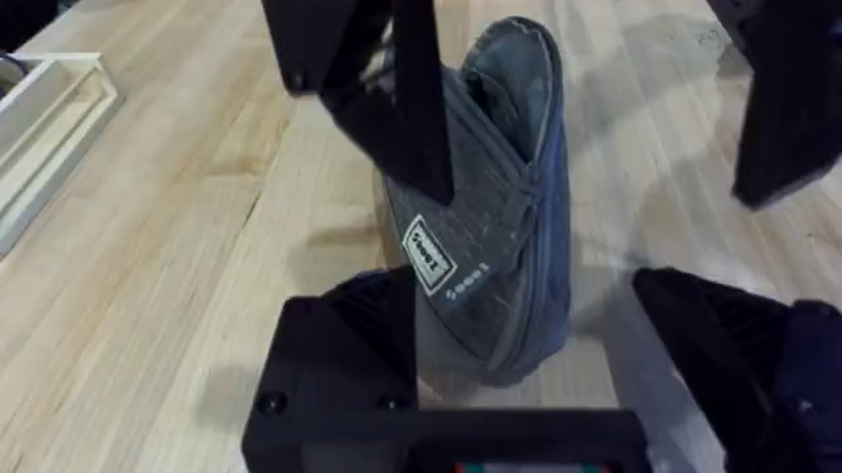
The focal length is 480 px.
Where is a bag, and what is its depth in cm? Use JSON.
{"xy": [483, 245], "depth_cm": 19.7}
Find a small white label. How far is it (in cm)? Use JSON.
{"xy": [434, 264], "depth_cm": 21.8}
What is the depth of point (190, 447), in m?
0.219
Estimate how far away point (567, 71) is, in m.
0.415
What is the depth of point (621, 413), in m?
0.105
